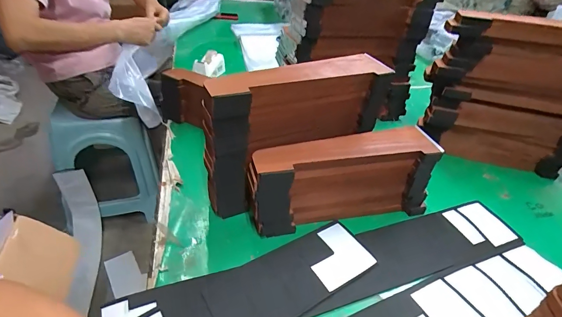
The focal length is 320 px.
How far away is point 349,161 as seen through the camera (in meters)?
0.468

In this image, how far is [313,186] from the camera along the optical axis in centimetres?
48.5

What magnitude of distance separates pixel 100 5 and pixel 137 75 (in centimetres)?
28.8

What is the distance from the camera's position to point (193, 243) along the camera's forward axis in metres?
0.485

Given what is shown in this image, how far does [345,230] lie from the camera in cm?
51.7

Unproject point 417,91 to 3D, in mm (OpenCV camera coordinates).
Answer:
(419, -206, 996)

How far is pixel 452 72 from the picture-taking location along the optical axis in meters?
0.619

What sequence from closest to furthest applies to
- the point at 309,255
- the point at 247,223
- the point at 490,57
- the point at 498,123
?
the point at 309,255 → the point at 247,223 → the point at 490,57 → the point at 498,123

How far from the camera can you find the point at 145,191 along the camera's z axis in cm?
125.5

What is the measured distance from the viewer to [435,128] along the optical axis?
0.699m

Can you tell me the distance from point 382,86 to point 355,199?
18.9 cm

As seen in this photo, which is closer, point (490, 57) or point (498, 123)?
point (490, 57)

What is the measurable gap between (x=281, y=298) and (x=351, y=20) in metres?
0.523

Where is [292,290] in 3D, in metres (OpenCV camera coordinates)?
(0.015, 0.173, 0.427)

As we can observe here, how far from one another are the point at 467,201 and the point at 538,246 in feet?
0.405

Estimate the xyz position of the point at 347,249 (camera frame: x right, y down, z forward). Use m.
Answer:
(0.100, 0.137, 0.489)

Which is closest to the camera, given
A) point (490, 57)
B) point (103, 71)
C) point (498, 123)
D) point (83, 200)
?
point (490, 57)

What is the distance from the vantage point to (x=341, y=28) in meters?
0.647

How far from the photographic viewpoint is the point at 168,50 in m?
1.165

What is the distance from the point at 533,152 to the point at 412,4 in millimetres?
401

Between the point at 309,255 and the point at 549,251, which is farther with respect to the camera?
the point at 549,251

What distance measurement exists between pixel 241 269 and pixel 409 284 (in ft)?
0.780

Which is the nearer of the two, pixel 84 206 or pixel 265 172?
pixel 265 172
